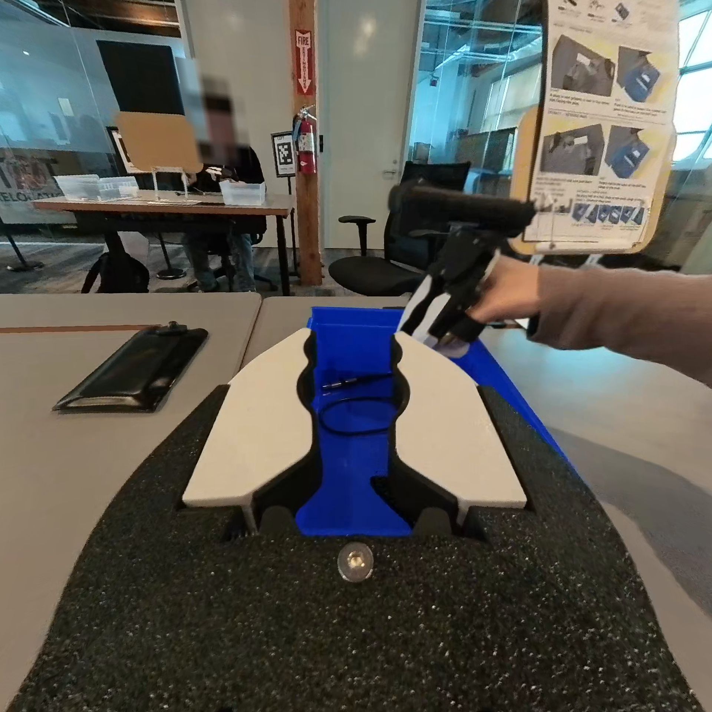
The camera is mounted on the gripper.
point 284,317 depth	619 millimetres
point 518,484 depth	64 millimetres
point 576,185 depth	535 millimetres
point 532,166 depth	510 millimetres
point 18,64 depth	2721 millimetres
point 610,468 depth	336 millimetres
